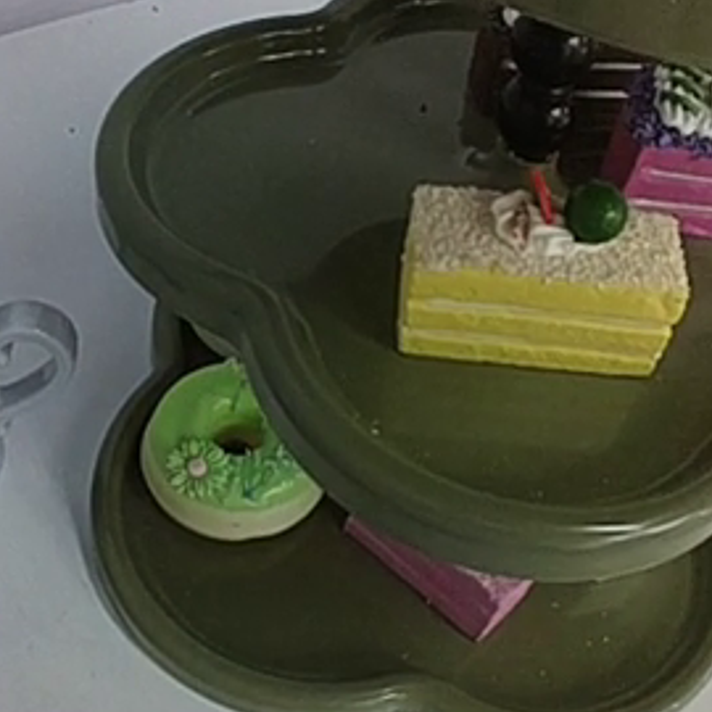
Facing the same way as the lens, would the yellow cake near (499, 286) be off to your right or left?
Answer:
Right
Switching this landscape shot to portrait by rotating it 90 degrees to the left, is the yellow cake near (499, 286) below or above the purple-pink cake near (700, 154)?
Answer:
Below
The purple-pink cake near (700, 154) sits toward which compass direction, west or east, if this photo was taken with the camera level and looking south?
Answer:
West
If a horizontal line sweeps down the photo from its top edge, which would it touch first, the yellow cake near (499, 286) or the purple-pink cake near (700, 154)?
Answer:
The purple-pink cake
